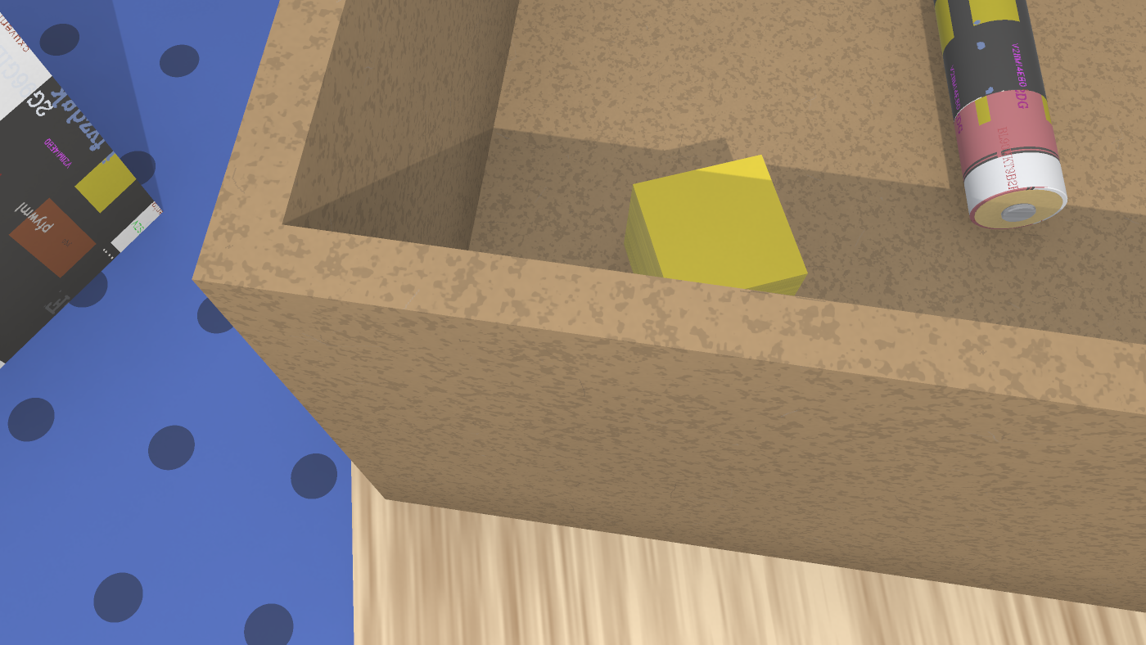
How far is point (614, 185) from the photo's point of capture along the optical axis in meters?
0.236

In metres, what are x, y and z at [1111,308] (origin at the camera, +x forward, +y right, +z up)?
(0.226, 0.127, 0.003)

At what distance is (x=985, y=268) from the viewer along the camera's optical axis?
0.230m

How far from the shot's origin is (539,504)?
189mm

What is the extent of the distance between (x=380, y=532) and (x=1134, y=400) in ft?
0.503

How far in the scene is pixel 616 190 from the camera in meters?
0.235

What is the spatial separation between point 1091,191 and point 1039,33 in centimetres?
4.8

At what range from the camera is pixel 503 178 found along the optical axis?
0.236 meters

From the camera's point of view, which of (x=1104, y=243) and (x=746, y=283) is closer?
(x=746, y=283)

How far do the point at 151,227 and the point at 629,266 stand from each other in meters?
0.117

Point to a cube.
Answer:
[715, 229]

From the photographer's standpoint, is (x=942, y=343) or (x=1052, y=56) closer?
(x=942, y=343)

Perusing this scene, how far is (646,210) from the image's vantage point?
0.660ft

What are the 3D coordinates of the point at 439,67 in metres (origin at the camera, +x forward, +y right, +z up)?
(0.167, -0.023, 0.044)

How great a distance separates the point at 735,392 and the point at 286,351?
5.4cm

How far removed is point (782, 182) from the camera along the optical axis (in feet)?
0.778

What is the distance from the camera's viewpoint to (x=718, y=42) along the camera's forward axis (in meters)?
0.252
